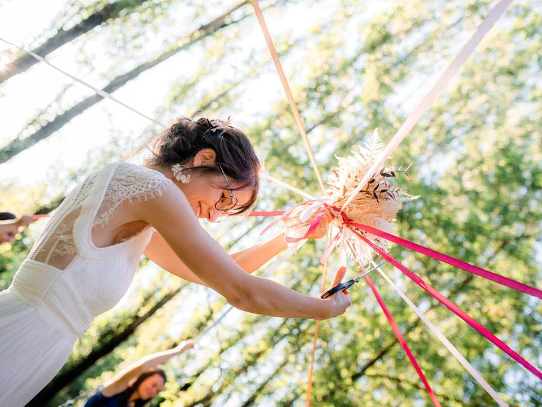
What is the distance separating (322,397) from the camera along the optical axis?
695 centimetres

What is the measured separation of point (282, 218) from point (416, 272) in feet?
20.1

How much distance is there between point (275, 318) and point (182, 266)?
21.5 feet

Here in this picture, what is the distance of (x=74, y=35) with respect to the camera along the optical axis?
22.1 feet

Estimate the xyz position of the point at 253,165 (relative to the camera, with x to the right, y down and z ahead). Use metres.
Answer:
(-0.07, -0.15, 1.78)

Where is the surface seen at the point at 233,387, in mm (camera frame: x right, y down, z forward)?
(-724, 3544, 8451)

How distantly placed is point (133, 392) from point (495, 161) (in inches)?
272

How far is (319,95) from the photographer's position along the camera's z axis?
8483 millimetres

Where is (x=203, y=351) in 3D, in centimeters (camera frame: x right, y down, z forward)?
(-137, 301, 888)

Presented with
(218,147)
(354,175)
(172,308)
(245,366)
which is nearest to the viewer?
(218,147)

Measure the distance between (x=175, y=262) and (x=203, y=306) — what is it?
7580 mm

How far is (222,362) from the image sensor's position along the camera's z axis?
833 cm

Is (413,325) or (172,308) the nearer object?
(413,325)

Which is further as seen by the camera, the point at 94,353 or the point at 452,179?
the point at 94,353

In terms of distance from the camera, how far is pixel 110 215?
144 centimetres

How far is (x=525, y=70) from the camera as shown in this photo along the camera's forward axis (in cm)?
884

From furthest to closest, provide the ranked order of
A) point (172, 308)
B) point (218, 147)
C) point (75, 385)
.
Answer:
point (75, 385), point (172, 308), point (218, 147)

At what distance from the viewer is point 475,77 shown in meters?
8.67

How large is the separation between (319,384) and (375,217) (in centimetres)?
572

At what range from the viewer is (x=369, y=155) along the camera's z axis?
2244mm

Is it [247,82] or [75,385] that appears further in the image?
[75,385]

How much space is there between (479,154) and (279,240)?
7.11 m

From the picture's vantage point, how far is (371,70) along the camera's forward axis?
8.08 m
